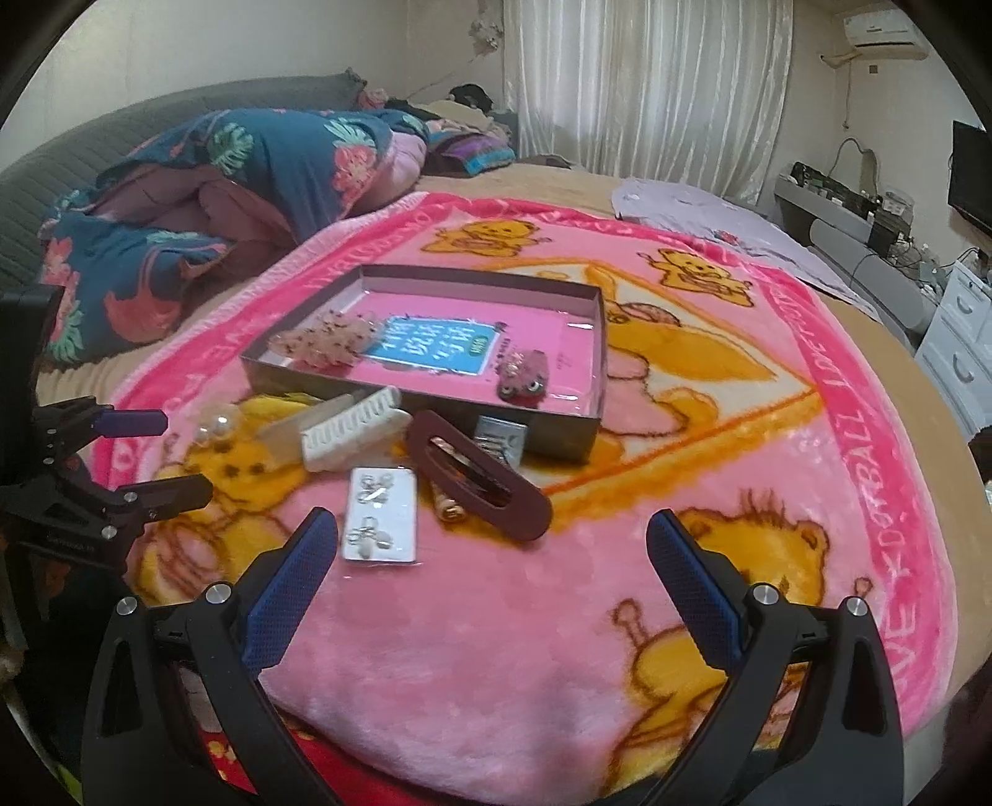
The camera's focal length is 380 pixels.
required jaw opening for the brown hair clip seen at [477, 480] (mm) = 33
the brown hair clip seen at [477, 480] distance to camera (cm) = 21.7
